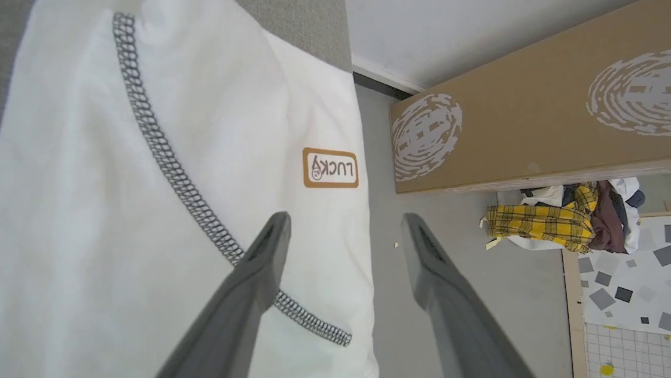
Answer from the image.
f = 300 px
Query: which one closer to camera, the surface at <330, 375> or the surface at <644, 282>? Use a full sentence.
Result: Between the surface at <330, 375> and the surface at <644, 282>, the one more in the foreground is the surface at <330, 375>.
Query: closer to camera: the brown board located at <563, 118> or the surface at <210, 69>? Use a full sentence.
Result: Of the brown board located at <563, 118> and the surface at <210, 69>, the camera is closer to the surface at <210, 69>.
Query: What distance is the surface at <154, 103> from the camera at? Use a full sentence.
Result: From the lens, the surface at <154, 103> is about 13.6 centimeters away.
Query: Along the camera's optical axis, how much farther is the surface at <589, 174> than the surface at <34, 152>? Use a full sentence.
Result: Seen from the camera, the surface at <589, 174> lies further off than the surface at <34, 152> by about 39.5 centimeters.
Query: what depth is the surface at <84, 224> at
Use a full sentence.
Result: The depth of the surface at <84, 224> is 11.5 centimeters.
Query: Estimate how far the surface at <330, 375> lies from the brown board located at <563, 118> in the physical scene. Use a full sentence.
Result: The straight-line distance between the brown board located at <563, 118> and the surface at <330, 375> is 55.0 centimeters.
Query: Can you estimate how far the surface at <154, 103> is from the surface at <210, 69>? Use a full sentence.
Result: As the crow flies, the surface at <210, 69> to the surface at <154, 103> is 3.4 centimeters.
